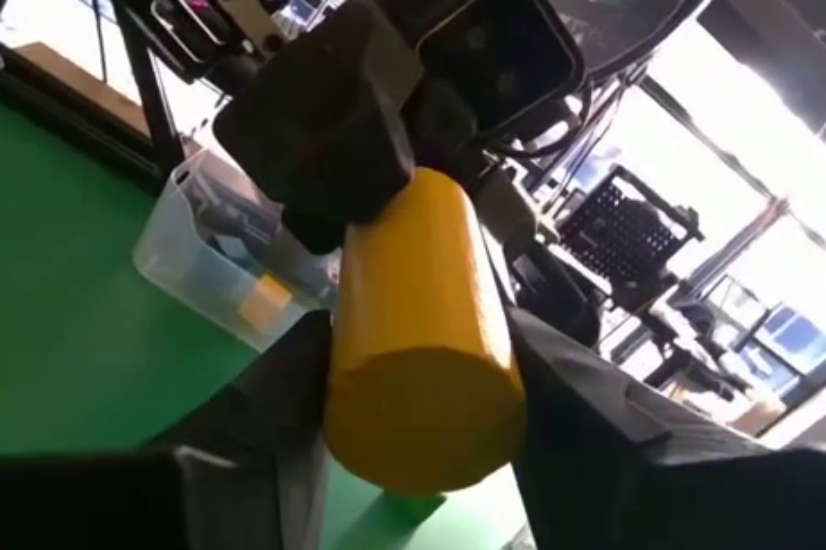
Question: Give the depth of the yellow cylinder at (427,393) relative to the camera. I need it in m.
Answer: Its depth is about 0.081 m.

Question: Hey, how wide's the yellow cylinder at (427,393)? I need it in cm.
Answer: Around 2.6 cm across.

